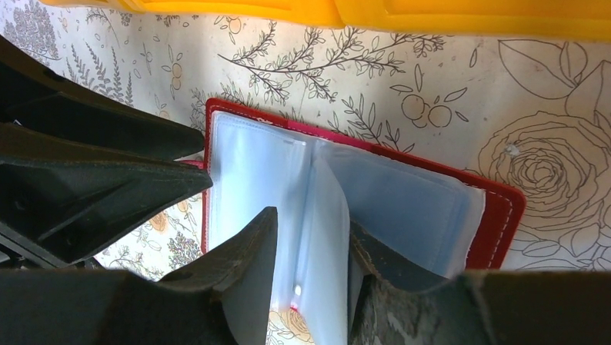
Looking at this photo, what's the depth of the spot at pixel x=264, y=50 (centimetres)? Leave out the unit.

16.2

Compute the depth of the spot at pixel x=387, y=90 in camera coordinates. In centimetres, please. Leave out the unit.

13.0

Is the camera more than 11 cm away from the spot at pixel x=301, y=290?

yes

